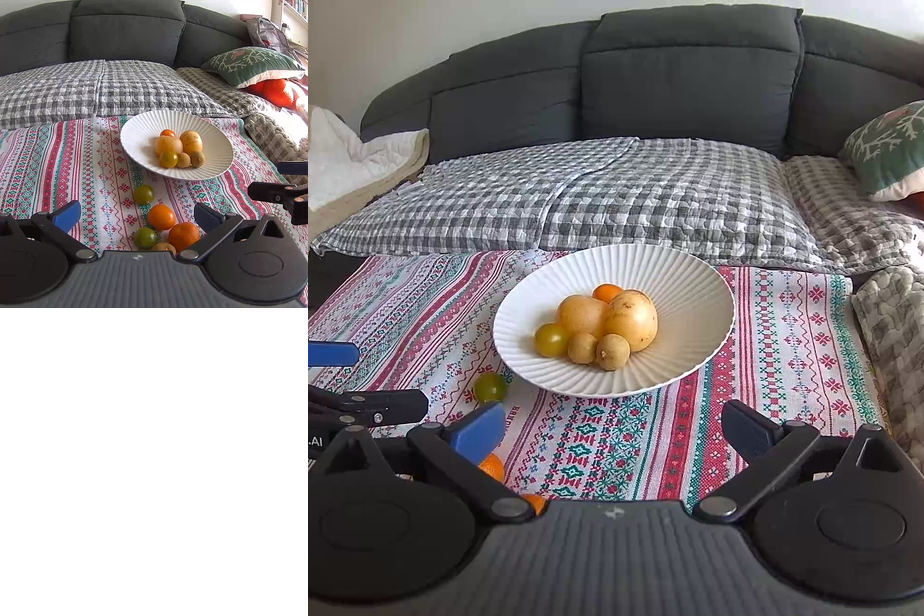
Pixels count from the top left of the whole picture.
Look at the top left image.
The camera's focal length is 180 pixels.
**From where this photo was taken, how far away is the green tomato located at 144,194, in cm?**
Estimated at 23.9 cm.

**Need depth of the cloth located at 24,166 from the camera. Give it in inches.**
It's roughly 10.3 in from the lens.

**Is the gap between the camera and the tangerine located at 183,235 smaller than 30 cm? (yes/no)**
Yes

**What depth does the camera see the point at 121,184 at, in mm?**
That's 272 mm.

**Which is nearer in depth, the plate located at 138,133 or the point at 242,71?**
The plate located at 138,133 is closest.

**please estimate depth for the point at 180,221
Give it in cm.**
23.3 cm.

